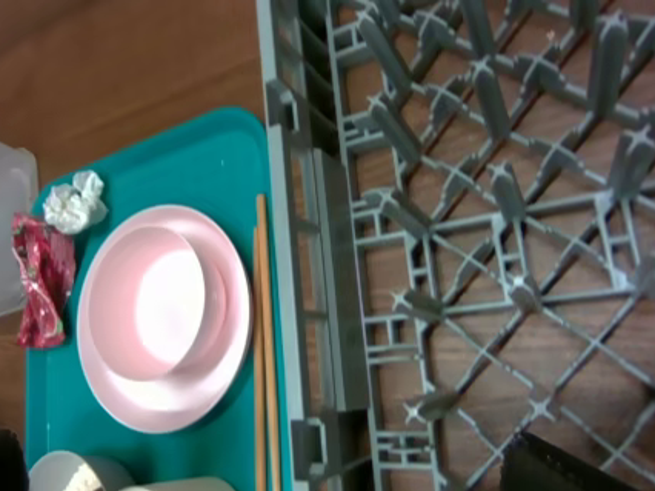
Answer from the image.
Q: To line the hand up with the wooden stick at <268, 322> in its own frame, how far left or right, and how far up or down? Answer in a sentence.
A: Move the gripper 3 millimeters to the right and 114 millimeters down.
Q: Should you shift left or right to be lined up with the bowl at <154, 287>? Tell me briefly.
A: Left!
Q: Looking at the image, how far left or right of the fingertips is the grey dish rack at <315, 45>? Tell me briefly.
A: About 36 millimeters to the right, I think.
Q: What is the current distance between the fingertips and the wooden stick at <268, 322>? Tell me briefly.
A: Close to 275 millimeters.
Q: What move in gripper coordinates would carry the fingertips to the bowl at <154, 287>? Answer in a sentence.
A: It's 96 millimeters to the left, 119 millimeters down and 320 millimeters forward in the gripper's frame.
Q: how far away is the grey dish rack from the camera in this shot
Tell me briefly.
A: 348 millimeters or so.
